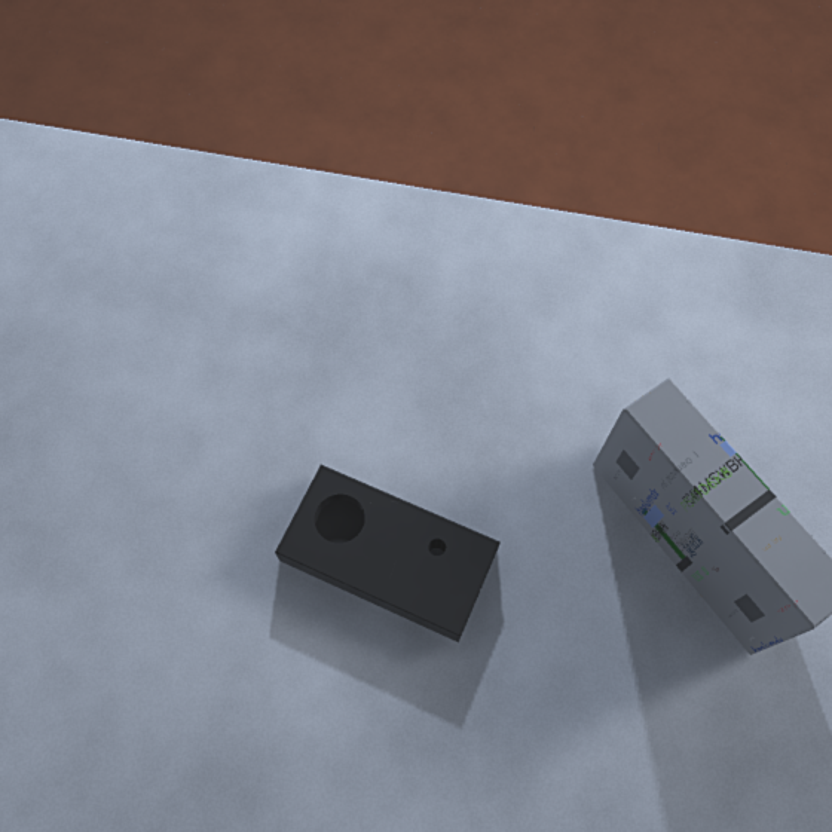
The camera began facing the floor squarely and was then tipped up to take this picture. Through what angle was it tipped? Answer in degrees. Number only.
23
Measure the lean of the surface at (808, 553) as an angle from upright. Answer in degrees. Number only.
90
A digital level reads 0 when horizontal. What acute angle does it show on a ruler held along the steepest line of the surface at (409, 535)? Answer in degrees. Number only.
0
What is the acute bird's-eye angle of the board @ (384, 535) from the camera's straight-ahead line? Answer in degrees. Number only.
66
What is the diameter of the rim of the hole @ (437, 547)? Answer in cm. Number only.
0.7
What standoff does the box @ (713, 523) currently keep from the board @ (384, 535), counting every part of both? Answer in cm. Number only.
5.2
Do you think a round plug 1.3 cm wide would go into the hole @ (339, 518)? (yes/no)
Yes
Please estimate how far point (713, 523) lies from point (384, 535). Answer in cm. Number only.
11.7
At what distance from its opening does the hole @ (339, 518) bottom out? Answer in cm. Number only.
0.8
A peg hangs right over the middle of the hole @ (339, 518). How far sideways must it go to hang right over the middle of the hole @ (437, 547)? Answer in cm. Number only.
3.8
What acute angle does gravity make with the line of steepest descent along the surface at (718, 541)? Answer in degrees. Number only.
0
